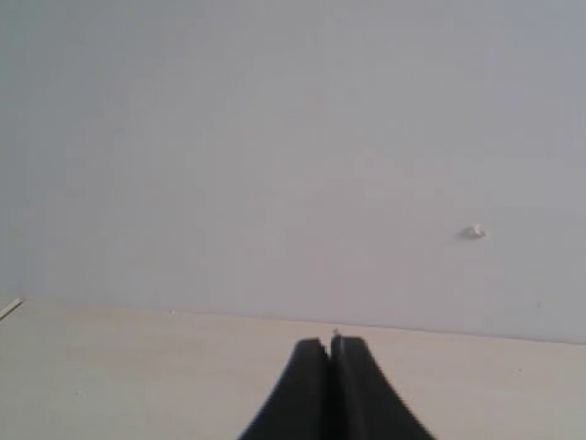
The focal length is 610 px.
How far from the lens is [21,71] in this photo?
0.64m

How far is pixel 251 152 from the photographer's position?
64.3cm

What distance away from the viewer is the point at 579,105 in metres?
0.59

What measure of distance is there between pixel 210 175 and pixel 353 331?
0.24 metres

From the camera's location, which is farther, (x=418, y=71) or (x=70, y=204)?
(x=70, y=204)

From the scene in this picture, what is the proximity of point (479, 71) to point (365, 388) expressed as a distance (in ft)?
1.81

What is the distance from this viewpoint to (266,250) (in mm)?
684

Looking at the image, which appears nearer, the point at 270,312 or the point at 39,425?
the point at 39,425

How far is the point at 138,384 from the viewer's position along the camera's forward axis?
58.4 cm

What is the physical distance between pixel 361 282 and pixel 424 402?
0.526 ft

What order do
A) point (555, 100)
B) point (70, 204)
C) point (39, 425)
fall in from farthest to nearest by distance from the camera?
point (70, 204)
point (555, 100)
point (39, 425)

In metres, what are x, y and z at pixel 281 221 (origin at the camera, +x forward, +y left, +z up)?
(0.669, 0.012, -0.002)

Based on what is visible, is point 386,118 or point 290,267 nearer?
point 386,118

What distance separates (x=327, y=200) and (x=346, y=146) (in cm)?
6.4

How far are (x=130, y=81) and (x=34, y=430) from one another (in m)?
0.33

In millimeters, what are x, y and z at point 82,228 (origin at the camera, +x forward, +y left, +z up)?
(695, 233, -9)

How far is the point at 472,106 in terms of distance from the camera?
602mm

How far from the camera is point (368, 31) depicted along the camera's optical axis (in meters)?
0.58

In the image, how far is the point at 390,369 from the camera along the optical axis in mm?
624

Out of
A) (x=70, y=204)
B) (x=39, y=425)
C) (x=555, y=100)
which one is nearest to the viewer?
(x=39, y=425)

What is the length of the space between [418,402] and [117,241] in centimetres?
36.9

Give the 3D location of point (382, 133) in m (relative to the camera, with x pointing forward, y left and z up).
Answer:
(0.621, -0.092, 0.088)

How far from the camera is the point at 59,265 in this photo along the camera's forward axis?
71.7cm
